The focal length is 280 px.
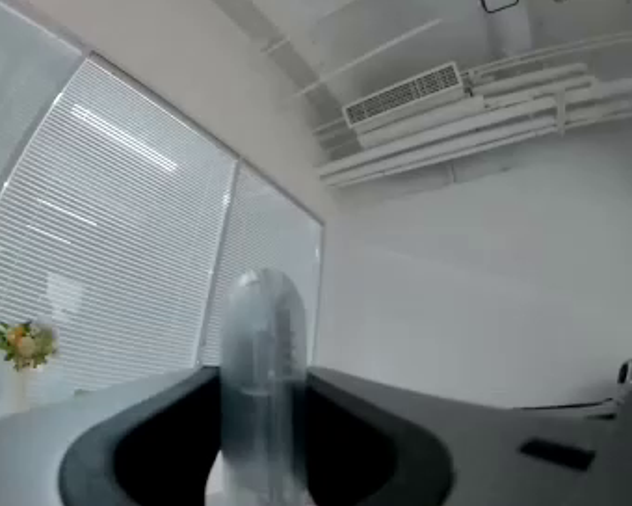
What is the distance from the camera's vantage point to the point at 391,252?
236.8cm

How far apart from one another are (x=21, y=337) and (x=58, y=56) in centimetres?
114.5

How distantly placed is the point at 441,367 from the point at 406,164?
60.09 inches

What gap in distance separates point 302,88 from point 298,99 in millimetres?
132

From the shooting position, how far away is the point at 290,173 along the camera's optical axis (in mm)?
2079

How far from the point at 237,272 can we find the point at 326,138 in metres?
1.66

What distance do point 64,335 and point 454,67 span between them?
8.147 ft

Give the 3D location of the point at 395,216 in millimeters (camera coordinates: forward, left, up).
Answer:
(2463, -690, 308)

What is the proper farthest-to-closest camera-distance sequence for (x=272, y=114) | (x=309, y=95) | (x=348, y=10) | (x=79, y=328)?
1. (x=309, y=95)
2. (x=272, y=114)
3. (x=348, y=10)
4. (x=79, y=328)

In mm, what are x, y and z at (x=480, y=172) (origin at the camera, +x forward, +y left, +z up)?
(2242, -1397, 647)

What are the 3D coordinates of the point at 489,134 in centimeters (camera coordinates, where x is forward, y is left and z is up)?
(189.9, -130.8, 83.0)

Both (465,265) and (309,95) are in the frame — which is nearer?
(465,265)

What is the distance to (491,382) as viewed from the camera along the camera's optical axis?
1.77 metres

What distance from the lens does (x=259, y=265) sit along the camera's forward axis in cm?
171.2

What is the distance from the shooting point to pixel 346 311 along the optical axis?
7.699ft

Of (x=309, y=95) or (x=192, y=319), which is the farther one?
(x=309, y=95)

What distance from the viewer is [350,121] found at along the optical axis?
1984 mm

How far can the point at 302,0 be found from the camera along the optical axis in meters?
1.46

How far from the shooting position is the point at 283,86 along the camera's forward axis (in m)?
2.13

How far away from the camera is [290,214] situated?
6.754 ft

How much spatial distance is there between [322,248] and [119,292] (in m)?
1.67

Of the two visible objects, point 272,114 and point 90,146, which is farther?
point 272,114

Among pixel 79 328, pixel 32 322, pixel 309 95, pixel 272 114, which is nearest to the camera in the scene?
pixel 32 322
